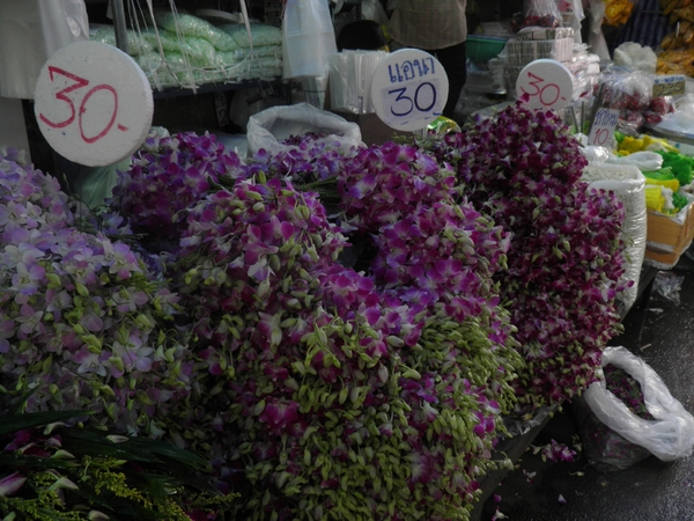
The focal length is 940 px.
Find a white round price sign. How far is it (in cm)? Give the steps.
Location: (93, 103)
Edge pixels: (65, 46), (119, 160)
Apparent size = √((119 − 65)² + (160 − 46)²) = 126 px
True size ≈ 20.8 cm
Distance from the camera = focal length × true size ÷ apparent size = 940 × 20.8 ÷ 126 = 155.2 cm
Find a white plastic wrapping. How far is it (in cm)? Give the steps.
Location: (633, 215)
Edge pixels: (615, 164), (633, 303)
Apparent size = √((633 − 615)² + (303 − 164)²) = 140 px
True size ≈ 43.3 cm
Distance from the camera = focal length × true size ÷ apparent size = 940 × 43.3 ÷ 140 = 290.7 cm
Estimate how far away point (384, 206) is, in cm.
166.4
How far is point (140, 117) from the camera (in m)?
1.524
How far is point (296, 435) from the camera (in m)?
1.475
